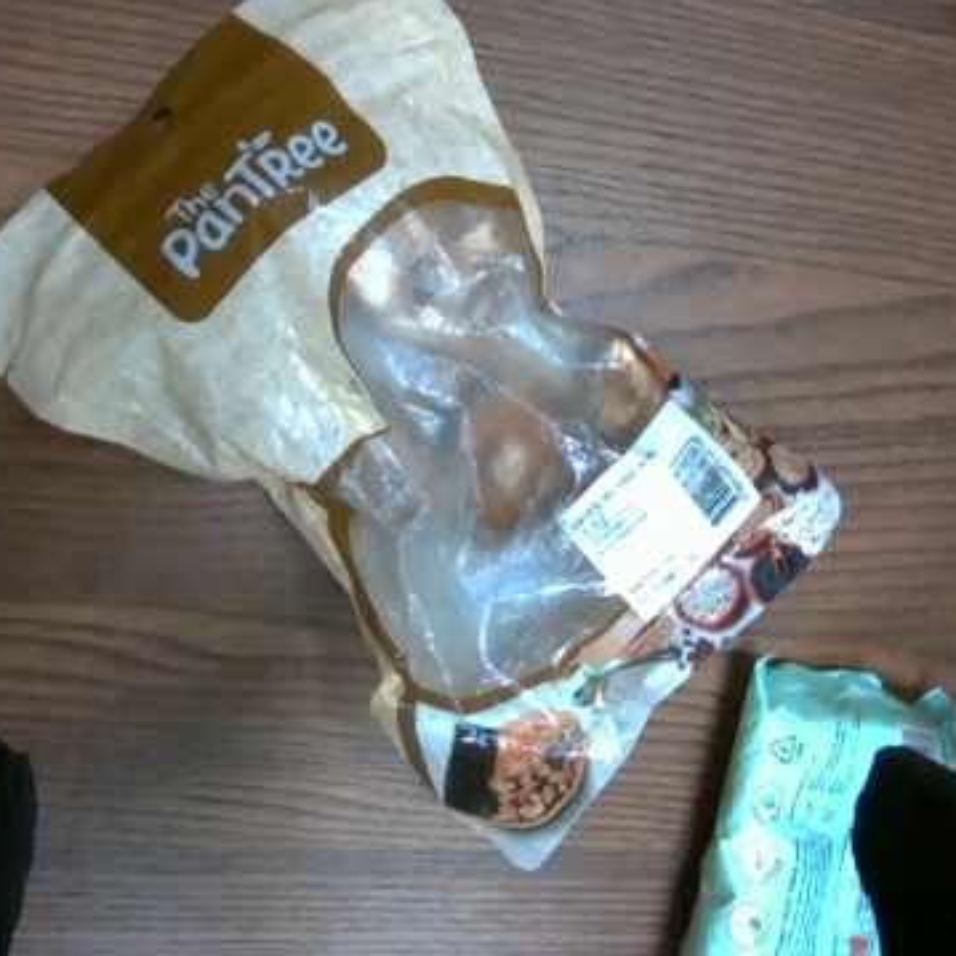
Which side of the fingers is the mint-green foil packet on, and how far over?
Right 105 millimeters.
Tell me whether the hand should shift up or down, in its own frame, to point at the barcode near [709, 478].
Down.
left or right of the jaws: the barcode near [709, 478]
Right.
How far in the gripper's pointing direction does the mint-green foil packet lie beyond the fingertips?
107 millimeters.
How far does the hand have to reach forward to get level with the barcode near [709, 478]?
141 millimeters.
